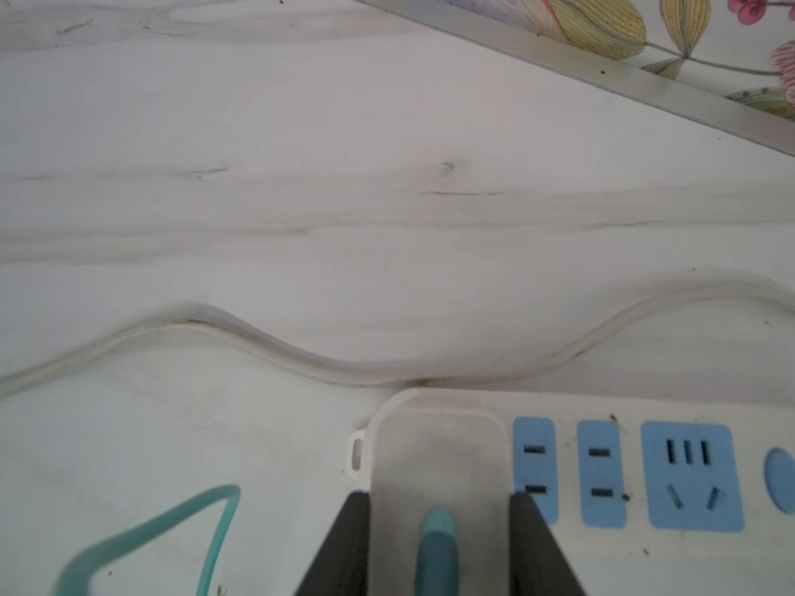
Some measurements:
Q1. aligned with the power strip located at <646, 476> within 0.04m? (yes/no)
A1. no

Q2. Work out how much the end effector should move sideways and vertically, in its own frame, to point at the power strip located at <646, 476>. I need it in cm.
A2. Right by 6.5cm, then down by 2.2cm.

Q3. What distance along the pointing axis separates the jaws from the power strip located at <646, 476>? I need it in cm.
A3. About 3.1cm.

